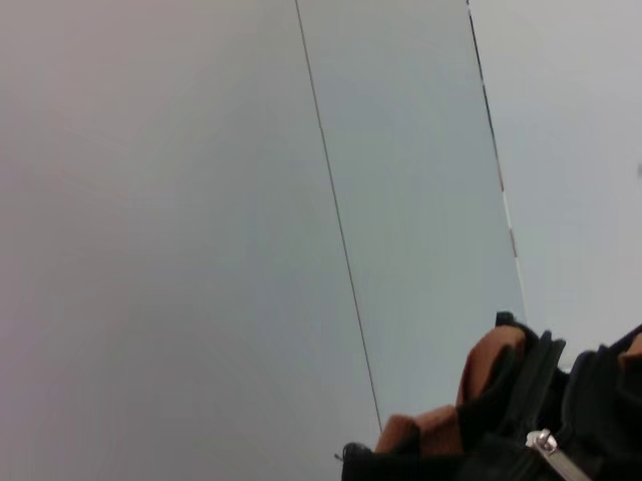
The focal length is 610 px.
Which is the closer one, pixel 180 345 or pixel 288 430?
pixel 180 345

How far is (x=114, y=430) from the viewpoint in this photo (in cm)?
40.4

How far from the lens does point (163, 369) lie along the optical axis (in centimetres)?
43.5

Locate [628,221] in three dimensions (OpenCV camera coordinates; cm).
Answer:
(42.9, -2.9, 84.4)

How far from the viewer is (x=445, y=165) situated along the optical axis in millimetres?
795

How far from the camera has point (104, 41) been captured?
0.428 meters

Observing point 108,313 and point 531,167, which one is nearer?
point 108,313

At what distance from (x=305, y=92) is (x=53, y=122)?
0.260 meters

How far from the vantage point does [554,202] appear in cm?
88.9

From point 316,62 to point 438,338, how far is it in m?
0.352

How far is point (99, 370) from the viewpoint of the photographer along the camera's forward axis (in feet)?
1.310

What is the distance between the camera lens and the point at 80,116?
16.08 inches

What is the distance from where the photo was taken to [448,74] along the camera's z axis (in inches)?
32.40

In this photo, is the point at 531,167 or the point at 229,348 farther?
the point at 531,167

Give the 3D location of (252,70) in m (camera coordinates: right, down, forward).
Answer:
(-0.054, -0.151, 0.536)

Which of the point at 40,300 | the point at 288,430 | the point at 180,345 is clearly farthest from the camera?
the point at 288,430

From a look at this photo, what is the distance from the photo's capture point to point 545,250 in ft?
2.980

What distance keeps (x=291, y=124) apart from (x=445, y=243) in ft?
0.984

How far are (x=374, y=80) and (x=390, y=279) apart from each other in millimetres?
223

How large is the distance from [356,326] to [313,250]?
0.096m

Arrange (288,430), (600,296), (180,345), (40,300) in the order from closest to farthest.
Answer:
(40,300)
(180,345)
(288,430)
(600,296)

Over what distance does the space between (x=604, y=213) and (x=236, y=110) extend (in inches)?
22.99

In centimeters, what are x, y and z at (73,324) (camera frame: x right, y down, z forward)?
(-15.2, 5.1, 39.0)
